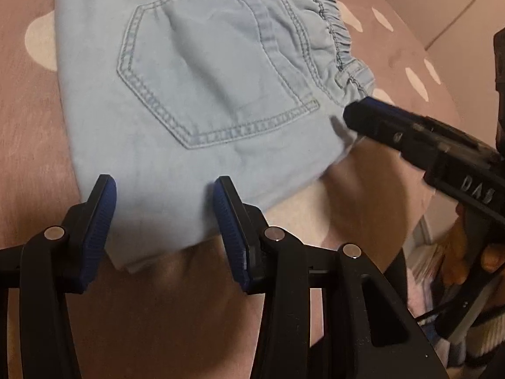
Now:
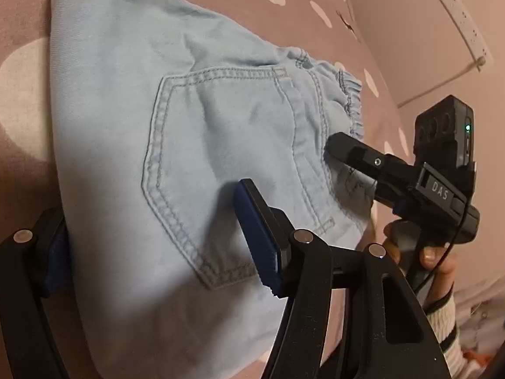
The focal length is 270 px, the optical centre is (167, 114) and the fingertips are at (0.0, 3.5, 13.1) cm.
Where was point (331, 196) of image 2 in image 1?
[314, 83]
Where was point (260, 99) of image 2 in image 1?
[219, 8]
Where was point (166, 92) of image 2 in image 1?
[138, 14]
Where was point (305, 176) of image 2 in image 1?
[279, 65]
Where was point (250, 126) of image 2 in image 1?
[207, 24]
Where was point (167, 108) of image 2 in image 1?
[139, 23]
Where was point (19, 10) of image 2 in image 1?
out of view
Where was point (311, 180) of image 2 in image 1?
[286, 68]
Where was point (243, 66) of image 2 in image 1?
out of view
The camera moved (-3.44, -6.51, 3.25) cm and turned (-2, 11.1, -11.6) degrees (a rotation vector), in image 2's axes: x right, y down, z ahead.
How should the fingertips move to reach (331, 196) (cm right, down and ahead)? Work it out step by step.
In image 1: (314, 83)
Lens distortion: too large to triangulate
Depth: about 14.7 cm
Right of the camera: about 10.8 cm
Down from the camera: about 5.4 cm
From the fingertips = (right, down, depth) - fingertips = (10.8, 5.4, 14.7) - (0.0, 3.5, 13.1) = (10.8, 1.9, 1.6) cm
Between the fingers? no
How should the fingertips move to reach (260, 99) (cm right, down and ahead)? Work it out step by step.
In image 1: (219, 8)
Lens distortion: too large to triangulate
Depth: about 14.1 cm
Right of the camera: about 5.1 cm
Down from the camera: about -0.8 cm
From the fingertips = (right, down, depth) - fingertips = (5.1, -0.8, 14.1) - (0.0, 3.5, 13.1) = (5.1, -4.3, 1.0) cm
Between the fingers? no
